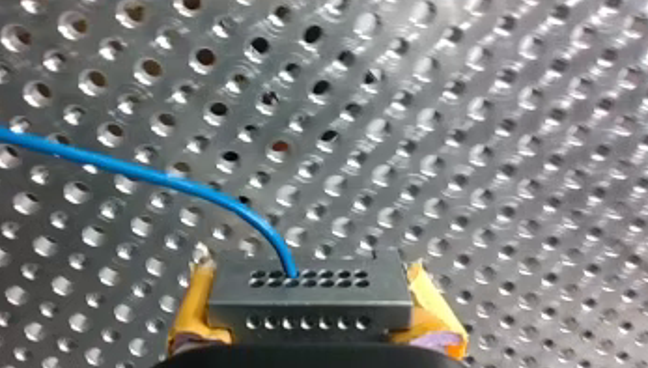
Question: How far away from the viewer does the connector at column 310, row 292 sit? I need it in inches.
Answer: 4.5

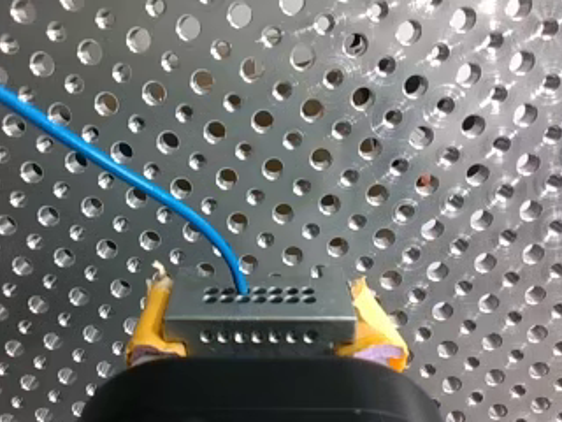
Question: How far away from the viewer does point column 187, row 58 sit? I need it in inches.
Answer: 8.1

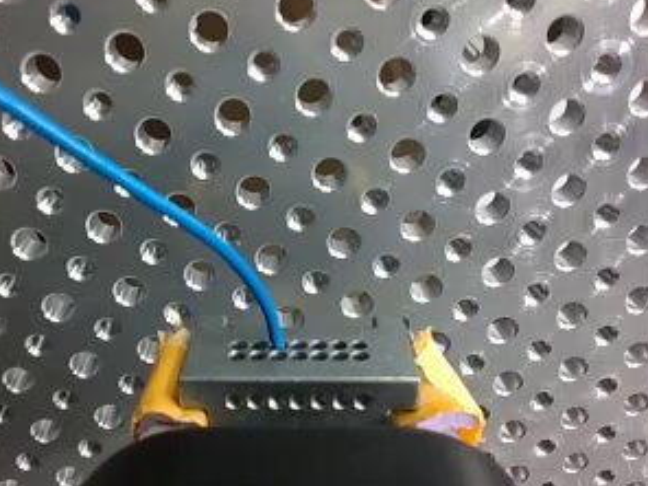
Question: How far away from the viewer does the perforated table at column 528, row 202 sit? I need it in inches.
Answer: 7.1

